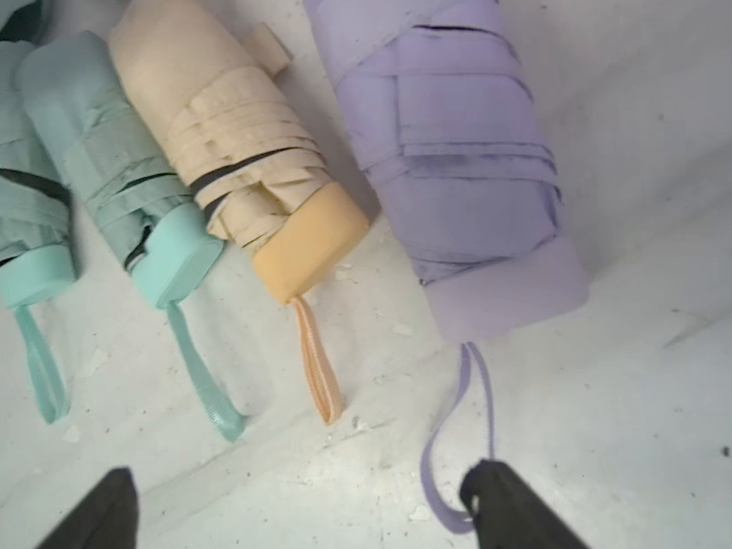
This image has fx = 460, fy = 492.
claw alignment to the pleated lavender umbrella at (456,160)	Right by 55mm / up by 33mm
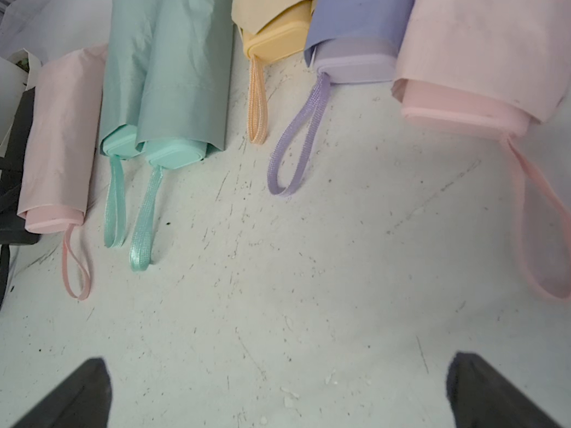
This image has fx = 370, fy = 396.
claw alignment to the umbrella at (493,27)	Right by 89mm / up by 69mm
